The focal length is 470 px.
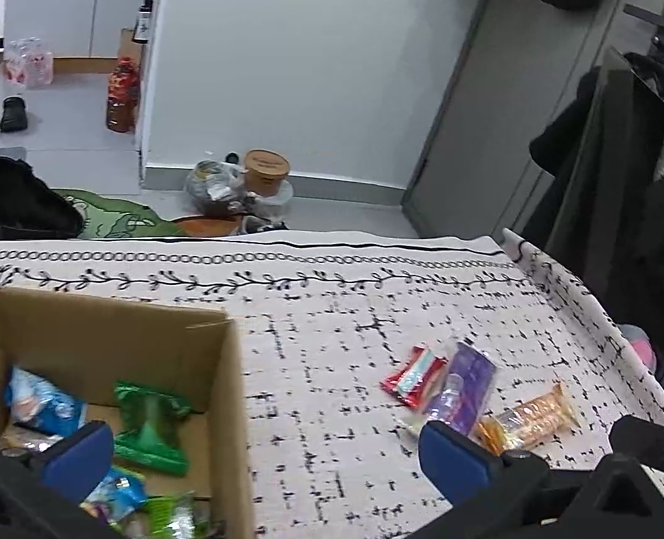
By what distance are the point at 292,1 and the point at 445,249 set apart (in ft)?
3.124

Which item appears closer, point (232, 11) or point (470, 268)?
point (470, 268)

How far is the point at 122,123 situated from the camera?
1539 millimetres

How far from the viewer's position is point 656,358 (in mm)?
512

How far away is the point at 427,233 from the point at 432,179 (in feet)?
0.615

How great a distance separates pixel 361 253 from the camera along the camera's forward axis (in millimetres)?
511

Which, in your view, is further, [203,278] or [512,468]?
[203,278]

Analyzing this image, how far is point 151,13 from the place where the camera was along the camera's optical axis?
122.8 centimetres

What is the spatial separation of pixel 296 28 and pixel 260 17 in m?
0.108

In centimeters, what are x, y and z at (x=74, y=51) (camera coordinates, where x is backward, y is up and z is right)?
(-194.3, 116.0, -125.9)

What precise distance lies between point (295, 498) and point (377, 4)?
1.331 meters

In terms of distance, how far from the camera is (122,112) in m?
1.513

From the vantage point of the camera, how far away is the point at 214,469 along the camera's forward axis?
0.253 m

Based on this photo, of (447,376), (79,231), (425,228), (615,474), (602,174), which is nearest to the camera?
(615,474)

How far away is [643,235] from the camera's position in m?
0.493

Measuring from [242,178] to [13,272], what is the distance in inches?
38.89

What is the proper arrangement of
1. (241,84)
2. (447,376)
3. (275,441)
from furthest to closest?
(241,84)
(447,376)
(275,441)

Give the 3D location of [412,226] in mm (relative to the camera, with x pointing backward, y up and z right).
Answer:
(-1637, 155, 284)

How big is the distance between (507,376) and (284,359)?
216 millimetres

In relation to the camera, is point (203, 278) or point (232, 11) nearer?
point (203, 278)

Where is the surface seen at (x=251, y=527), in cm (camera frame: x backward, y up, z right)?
(-16.7, -10.5, -3.0)

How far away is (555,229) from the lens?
617 millimetres

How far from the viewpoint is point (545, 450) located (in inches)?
14.44
